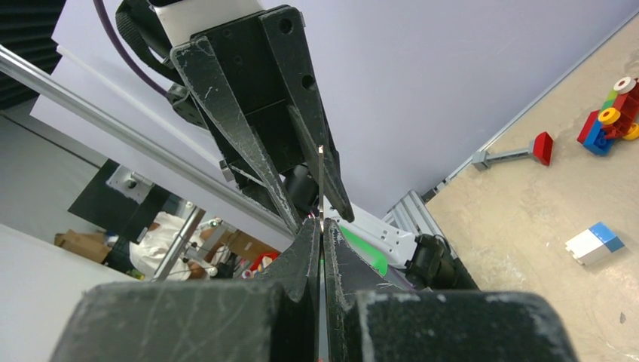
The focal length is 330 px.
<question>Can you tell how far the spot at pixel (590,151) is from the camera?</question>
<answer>Roughly 57.4cm.</answer>
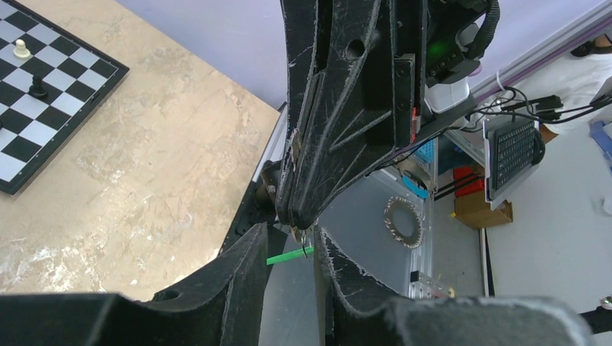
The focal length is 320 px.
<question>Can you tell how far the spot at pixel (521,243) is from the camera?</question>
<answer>Roughly 243.5cm.</answer>
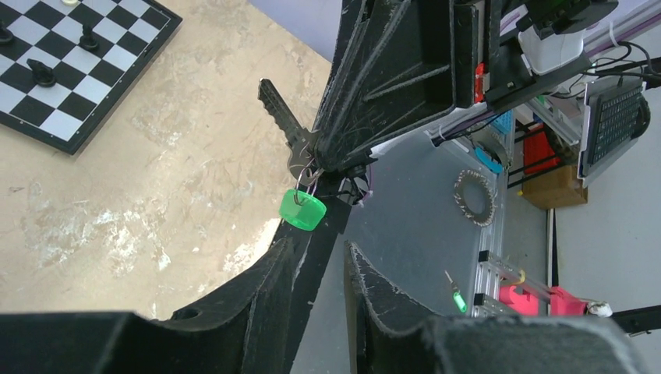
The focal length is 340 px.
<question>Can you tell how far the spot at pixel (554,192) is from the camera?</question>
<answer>Roughly 242.0cm.</answer>
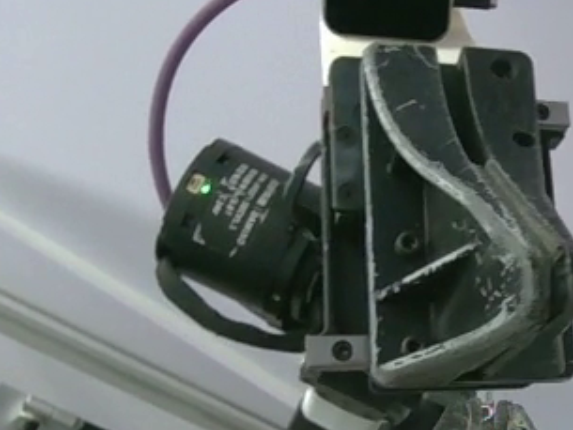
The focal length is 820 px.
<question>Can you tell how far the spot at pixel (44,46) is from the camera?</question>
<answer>Roughly 84.9cm.</answer>
